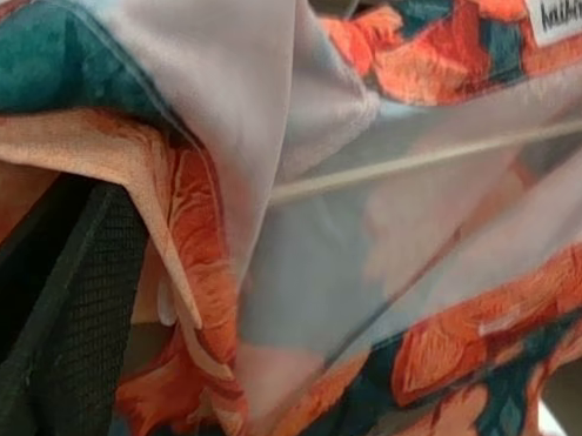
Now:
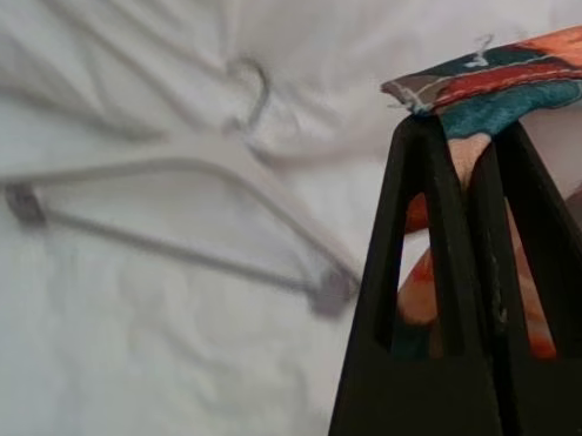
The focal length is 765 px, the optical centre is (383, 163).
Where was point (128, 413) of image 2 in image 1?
out of view
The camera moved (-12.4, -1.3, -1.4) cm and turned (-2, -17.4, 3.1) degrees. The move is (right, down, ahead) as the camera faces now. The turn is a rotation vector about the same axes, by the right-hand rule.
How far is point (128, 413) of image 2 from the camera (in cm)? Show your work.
Same point in image 1: out of view, so can't triangulate
Depth by eye ≈ 66.0 cm
